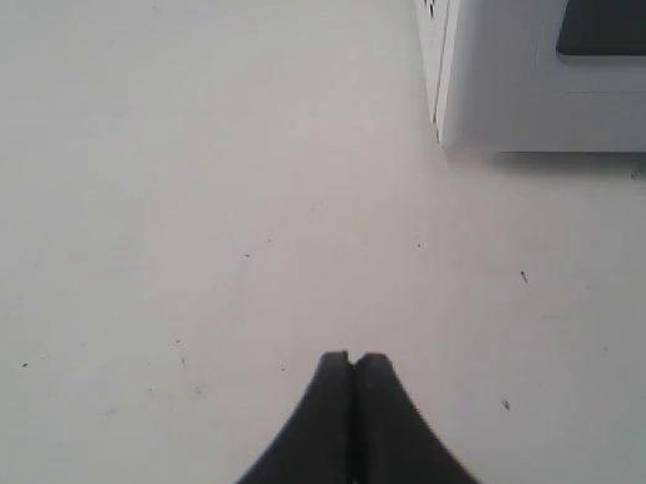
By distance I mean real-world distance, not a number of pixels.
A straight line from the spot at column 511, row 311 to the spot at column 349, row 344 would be eight centimetres long.
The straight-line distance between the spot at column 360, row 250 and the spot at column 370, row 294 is three centimetres.
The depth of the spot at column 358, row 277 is thirty-one centimetres.
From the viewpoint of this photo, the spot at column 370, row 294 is thirty centimetres away.
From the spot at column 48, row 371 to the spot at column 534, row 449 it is twenty centimetres.
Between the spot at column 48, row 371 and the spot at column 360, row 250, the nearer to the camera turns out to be the spot at column 48, row 371.
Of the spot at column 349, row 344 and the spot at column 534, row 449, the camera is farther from the spot at column 349, row 344.
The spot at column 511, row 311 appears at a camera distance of twenty-nine centimetres.
